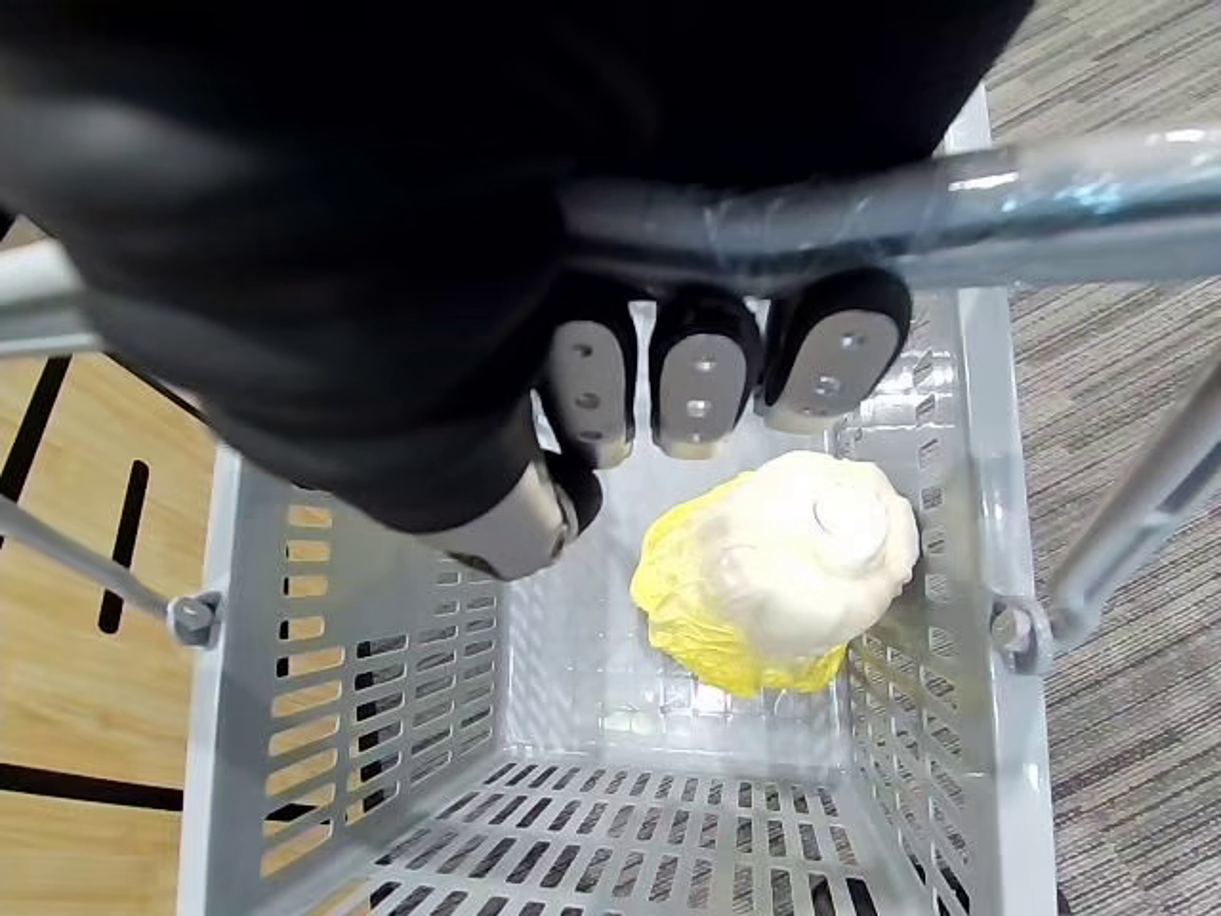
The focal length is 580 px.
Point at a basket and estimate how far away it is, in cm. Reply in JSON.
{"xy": [426, 735], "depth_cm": 29.9}
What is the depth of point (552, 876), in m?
0.237
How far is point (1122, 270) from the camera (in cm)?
6.4
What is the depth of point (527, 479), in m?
0.089
